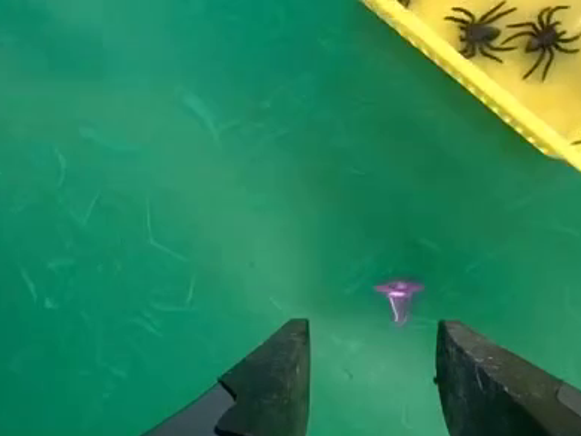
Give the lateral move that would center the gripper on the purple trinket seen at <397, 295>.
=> Right: 1.6 centimeters.
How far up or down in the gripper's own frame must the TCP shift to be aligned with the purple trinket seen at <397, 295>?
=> Down: 4.2 centimeters.
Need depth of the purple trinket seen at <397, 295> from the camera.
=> 23.8 centimeters.
